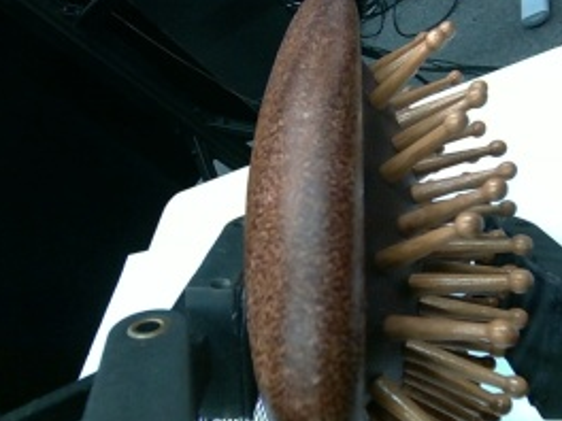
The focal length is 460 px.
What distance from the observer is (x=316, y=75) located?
68mm

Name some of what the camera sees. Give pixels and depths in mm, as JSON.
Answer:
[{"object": "hairbrush", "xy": [311, 243], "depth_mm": 61}]

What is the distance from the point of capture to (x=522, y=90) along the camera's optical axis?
0.308 meters

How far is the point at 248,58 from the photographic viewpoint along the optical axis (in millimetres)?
1646

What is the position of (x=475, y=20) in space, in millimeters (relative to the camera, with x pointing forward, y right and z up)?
(1292, 566, 554)

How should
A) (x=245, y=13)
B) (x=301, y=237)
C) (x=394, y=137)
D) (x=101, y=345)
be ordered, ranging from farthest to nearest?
1. (x=245, y=13)
2. (x=101, y=345)
3. (x=394, y=137)
4. (x=301, y=237)

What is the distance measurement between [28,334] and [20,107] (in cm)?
60.8

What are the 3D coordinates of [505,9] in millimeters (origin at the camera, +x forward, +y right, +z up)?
(1226, 624, 561)

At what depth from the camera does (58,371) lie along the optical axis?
1304 mm

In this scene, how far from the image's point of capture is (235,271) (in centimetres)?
8.4

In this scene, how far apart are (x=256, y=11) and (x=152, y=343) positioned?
1571 millimetres

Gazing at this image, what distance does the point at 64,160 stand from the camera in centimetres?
141.7

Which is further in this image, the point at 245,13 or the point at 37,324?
the point at 245,13

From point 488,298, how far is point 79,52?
58.54 inches

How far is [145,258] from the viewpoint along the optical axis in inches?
21.45

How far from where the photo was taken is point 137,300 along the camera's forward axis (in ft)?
1.660

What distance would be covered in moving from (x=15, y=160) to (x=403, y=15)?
4.174ft

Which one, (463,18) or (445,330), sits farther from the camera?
(463,18)
